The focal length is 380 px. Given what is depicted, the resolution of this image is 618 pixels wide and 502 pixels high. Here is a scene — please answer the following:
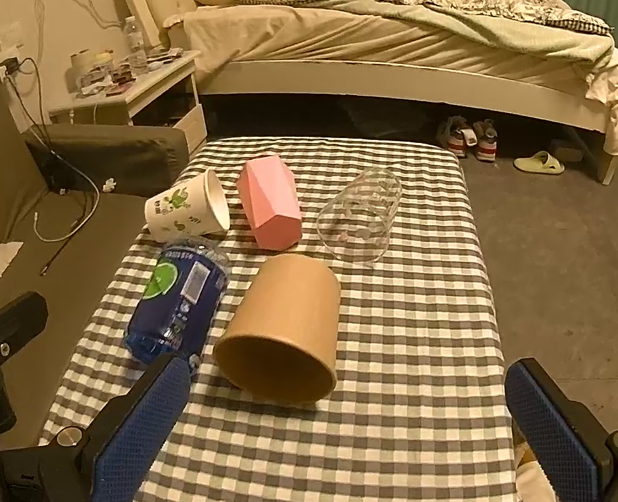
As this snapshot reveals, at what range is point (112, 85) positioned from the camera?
1.008 meters

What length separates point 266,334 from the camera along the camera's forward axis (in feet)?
0.732

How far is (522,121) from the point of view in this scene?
4.822 feet

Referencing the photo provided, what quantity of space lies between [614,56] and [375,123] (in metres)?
1.084

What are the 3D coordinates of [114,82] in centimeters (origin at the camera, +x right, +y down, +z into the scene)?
(-64.5, -53.8, 102.8)

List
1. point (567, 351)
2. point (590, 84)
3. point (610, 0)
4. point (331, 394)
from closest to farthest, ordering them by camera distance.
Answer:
point (331, 394), point (567, 351), point (590, 84), point (610, 0)

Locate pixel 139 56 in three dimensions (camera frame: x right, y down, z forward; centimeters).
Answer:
(-56.6, -62.2, 102.9)

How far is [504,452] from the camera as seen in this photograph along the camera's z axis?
0.731 ft

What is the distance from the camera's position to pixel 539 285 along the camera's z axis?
946 mm

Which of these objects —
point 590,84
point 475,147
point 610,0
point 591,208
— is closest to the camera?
point 590,84

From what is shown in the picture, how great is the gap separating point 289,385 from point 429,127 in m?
1.541

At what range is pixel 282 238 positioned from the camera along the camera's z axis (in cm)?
37.8

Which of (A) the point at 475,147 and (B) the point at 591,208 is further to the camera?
(A) the point at 475,147

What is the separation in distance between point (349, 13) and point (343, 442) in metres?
1.348

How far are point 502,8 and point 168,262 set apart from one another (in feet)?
4.588

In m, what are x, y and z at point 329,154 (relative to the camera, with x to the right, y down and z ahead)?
(0.027, -0.135, 0.519)

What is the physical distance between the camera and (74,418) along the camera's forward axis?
0.261 m

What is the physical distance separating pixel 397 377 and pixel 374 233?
0.169 m

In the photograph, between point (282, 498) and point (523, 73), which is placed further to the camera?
point (523, 73)

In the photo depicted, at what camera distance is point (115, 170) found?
842mm

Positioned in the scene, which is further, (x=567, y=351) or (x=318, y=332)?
(x=567, y=351)

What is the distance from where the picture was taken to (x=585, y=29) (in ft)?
3.029

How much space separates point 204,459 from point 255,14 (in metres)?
1.447
